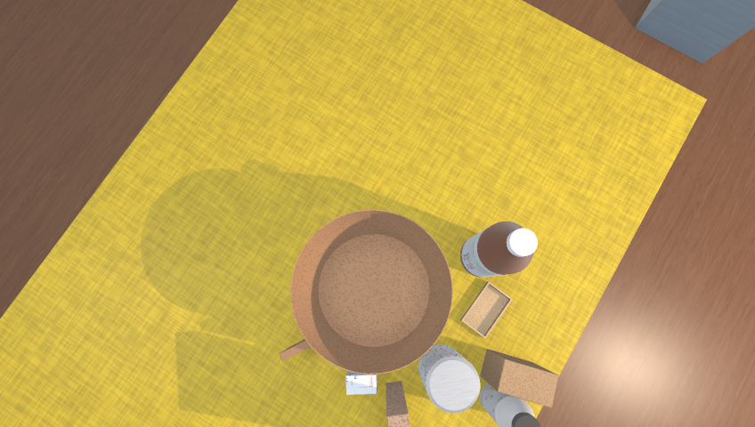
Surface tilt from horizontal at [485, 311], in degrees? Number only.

0

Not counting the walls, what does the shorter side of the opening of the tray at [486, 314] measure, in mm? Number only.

38

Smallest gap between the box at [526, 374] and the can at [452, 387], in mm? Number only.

26

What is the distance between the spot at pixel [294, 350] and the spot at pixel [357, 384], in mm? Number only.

94

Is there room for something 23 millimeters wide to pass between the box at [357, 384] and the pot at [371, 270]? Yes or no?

no

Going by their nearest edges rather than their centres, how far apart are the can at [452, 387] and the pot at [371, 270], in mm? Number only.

20

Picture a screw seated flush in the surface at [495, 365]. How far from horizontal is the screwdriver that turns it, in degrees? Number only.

0

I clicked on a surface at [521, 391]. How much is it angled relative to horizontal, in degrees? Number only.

0

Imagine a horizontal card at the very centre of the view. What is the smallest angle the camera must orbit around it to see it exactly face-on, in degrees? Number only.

10

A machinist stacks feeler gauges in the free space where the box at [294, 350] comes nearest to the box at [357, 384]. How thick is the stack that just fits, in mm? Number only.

58

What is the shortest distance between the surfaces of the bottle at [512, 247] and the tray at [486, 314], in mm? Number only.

7

